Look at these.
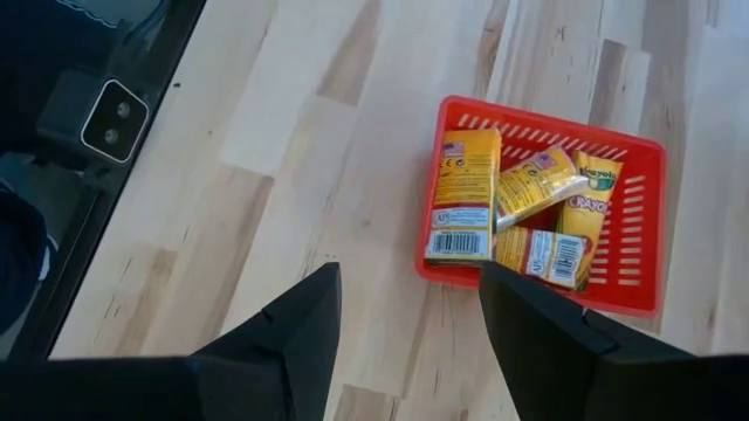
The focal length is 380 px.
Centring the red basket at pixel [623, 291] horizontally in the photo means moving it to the left.
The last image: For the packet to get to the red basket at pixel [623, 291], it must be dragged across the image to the right.
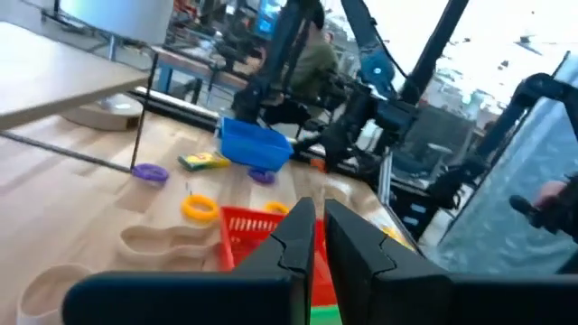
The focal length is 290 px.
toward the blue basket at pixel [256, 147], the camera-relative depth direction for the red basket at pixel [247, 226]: farther
